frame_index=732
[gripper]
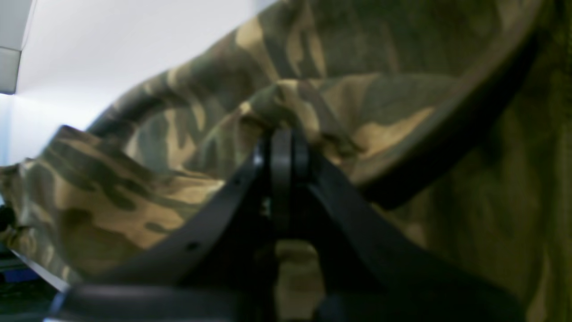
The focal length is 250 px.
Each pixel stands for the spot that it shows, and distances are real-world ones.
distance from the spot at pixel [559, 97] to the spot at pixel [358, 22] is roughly 0.084m
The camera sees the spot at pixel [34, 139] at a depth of 0.409m.
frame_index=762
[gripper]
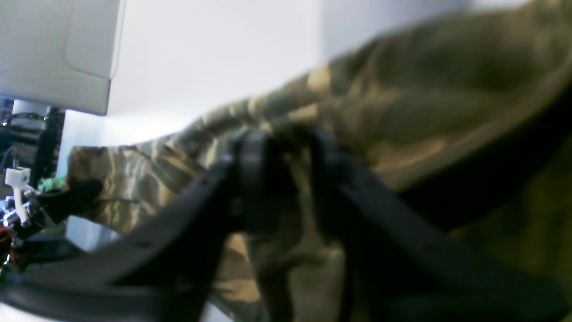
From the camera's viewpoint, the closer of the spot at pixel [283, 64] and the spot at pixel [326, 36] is the spot at pixel [326, 36].
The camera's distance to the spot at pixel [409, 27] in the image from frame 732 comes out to 0.109m.
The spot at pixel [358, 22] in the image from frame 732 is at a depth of 0.120m.
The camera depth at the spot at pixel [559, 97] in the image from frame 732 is 0.083m.
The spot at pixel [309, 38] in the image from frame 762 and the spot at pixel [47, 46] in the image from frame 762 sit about 0.771m from each other.
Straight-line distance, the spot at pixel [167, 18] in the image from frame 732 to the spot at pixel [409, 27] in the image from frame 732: 0.205m.
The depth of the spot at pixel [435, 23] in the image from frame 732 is 0.104m.
